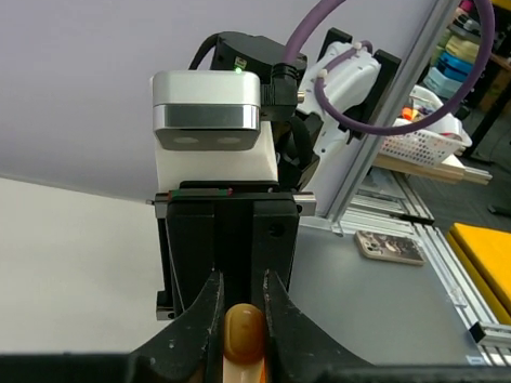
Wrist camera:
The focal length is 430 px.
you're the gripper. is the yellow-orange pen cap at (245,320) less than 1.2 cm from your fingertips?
No.

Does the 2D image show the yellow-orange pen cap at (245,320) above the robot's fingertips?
No.

